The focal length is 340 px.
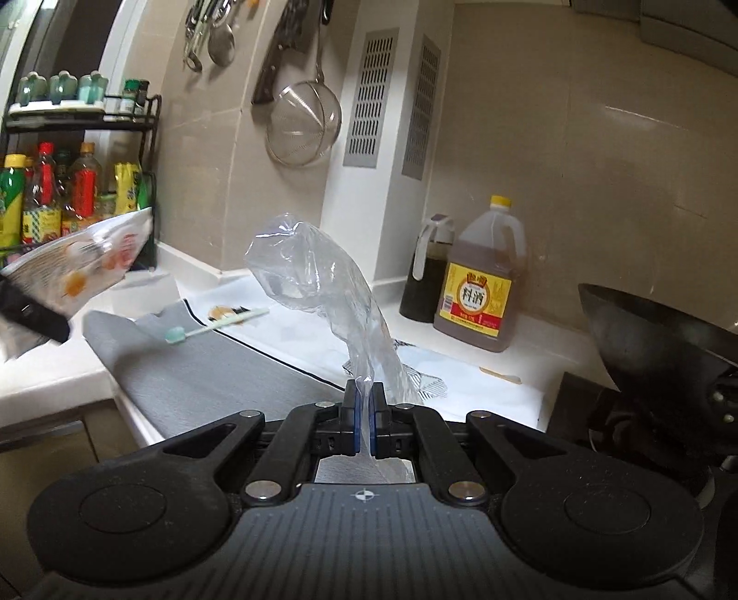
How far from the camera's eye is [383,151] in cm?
57.4

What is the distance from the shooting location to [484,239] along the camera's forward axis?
53.4 centimetres

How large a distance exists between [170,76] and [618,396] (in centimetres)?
107.1

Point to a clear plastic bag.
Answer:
[318,286]

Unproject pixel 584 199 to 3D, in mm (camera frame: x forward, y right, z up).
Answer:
(508, 390, 195)

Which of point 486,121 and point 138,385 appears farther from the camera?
point 486,121

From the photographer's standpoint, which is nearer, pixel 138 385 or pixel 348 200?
pixel 138 385

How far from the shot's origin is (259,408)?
298 millimetres

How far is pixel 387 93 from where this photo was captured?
54.5 centimetres

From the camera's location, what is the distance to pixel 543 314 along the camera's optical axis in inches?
23.11

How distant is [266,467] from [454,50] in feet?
2.680

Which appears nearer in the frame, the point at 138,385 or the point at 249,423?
the point at 249,423

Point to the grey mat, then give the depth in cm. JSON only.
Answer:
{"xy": [222, 374], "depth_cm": 34.1}

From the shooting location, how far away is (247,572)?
1.37 inches

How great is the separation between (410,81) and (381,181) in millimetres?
205

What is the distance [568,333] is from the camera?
55.1cm

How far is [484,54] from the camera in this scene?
0.549 metres

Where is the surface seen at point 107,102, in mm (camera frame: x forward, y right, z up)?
(498, -585, 460)

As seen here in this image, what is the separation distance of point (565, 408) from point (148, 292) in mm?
596
